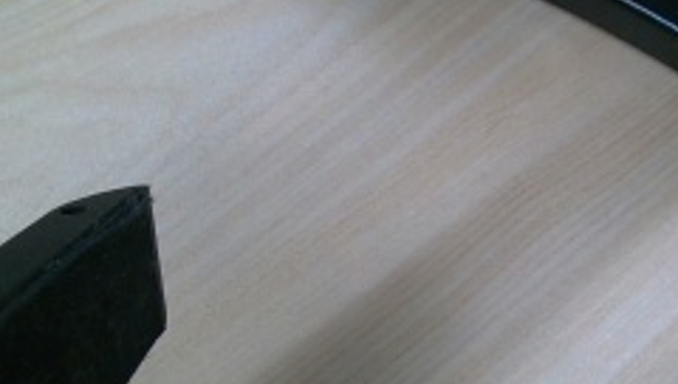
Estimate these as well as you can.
Query: Compute the depth of the spot at pixel [120, 55] in camera coordinates. In centimeters, please.
Result: 17
Query: What's the camera's distance to the spot at pixel [77, 88]? In centimeters, please.
Result: 17
Query: Can you tell how far the spot at pixel [108, 148] is from the camera? In centimeters, please.
Result: 16
Query: Quick one: depth of the spot at pixel [153, 379]? In centimeters, please.
Result: 15
Query: What depth would a depth sensor at the camera report for the spot at pixel [221, 29]? In centimeters, please.
Result: 17
Query: What is the true 3D distance from the spot at pixel [77, 88] to the spot at pixel [108, 148]? In centimeters, please.
Result: 2
Query: what is distance of the spot at pixel [611, 162] to the camera
In centimeters, please.
Result: 17
